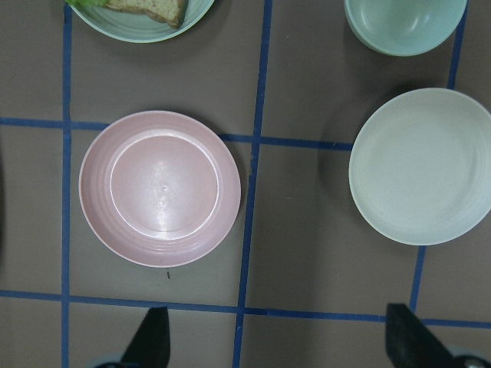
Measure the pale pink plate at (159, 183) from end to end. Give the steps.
Physical size ~ 20.4 cm
Endpoints: (102, 132), (216, 245)
Size in the image = sqrt((216 - 102)**2 + (245 - 132)**2) = 161 px
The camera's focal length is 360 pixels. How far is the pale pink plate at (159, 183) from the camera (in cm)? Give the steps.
Distance = focal length * physical size / size in the image = 360 * 20.4 / 161 = 45.6 cm
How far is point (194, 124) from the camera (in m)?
0.44
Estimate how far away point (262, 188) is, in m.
0.48
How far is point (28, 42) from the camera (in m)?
0.44
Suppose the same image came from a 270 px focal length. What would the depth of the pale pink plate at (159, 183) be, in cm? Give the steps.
Distance = focal length * physical size / size in the image = 270 * 20.4 / 161 = 34.2 cm
